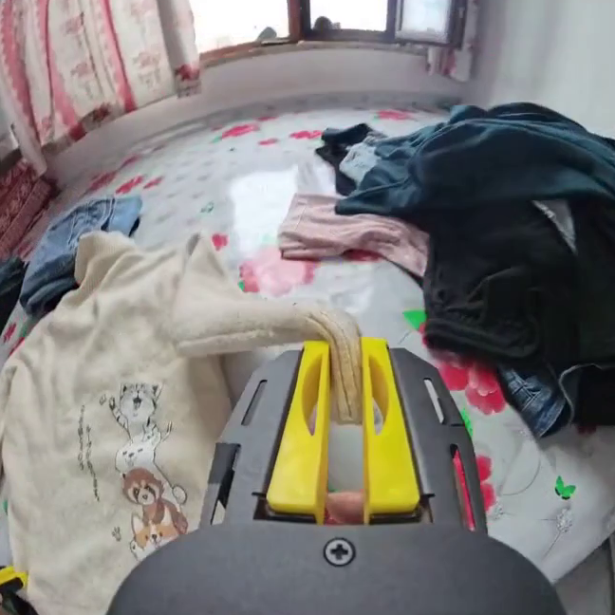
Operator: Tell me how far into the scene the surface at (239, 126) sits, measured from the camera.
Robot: 126.0 cm
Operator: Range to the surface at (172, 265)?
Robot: 54.9 cm
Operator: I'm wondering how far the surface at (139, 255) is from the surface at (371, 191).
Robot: 56.9 cm
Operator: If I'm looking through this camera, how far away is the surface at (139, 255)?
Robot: 57.9 cm
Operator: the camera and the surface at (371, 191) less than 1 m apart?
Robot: Yes
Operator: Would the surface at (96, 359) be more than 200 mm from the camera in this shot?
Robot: Yes
